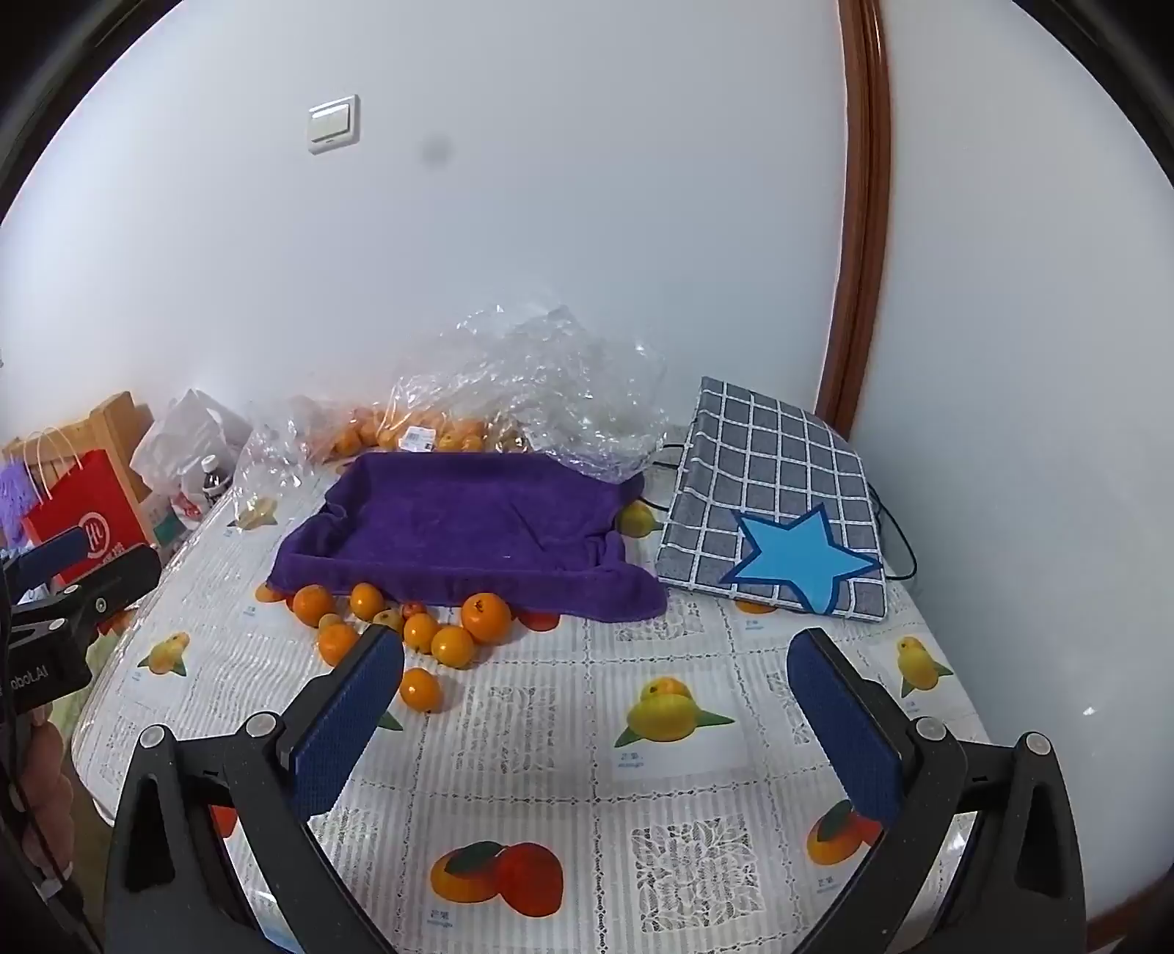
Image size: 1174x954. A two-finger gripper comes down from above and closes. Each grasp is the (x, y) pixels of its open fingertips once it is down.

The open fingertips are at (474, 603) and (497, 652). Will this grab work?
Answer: Yes

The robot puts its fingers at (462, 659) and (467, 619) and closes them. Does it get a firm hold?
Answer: No

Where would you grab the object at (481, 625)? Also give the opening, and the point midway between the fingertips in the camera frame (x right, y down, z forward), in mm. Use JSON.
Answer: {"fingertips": [[451, 612], [531, 628]], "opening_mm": 74, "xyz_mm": [-90, 103, 370]}

